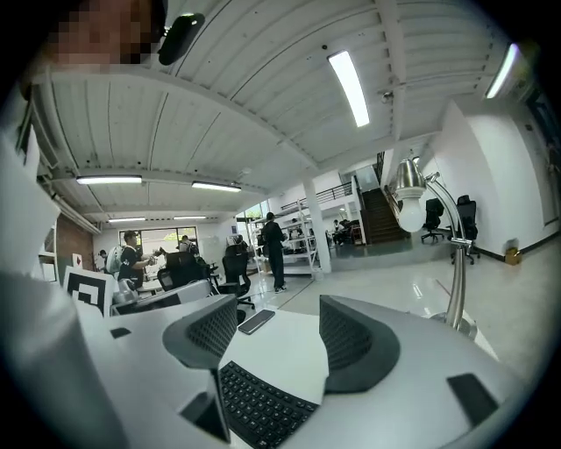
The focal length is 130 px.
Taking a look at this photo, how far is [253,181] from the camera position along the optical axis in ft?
12.169

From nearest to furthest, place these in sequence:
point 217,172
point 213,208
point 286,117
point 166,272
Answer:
1. point 166,272
2. point 286,117
3. point 217,172
4. point 213,208

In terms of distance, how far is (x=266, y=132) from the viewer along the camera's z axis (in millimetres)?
1821

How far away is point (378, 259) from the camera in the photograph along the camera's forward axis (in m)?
2.737

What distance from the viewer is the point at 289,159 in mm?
2955

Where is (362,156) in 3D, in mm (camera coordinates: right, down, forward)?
(2098, -1818, 2694)

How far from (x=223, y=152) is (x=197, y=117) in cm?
89.6

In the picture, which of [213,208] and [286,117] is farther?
[213,208]

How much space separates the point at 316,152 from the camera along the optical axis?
2.819m

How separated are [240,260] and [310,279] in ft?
6.340

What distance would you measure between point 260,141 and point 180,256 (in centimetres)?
228.9

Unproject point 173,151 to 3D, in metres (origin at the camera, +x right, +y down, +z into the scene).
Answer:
(-1.838, -1.412, 1.806)

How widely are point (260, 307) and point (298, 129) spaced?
3.293 metres

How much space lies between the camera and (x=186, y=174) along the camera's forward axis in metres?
2.563

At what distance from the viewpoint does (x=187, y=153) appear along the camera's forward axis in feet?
6.462

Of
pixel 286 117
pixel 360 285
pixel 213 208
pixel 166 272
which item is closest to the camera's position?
pixel 166 272

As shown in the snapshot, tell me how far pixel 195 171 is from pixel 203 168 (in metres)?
0.196

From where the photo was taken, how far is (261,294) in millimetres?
2801

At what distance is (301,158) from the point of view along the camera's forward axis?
2705 mm

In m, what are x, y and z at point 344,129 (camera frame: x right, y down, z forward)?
(1.336, -1.995, 2.082)

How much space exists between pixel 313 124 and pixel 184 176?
2878 mm

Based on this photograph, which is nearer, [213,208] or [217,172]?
[217,172]

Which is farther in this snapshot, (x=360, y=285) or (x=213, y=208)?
(x=213, y=208)
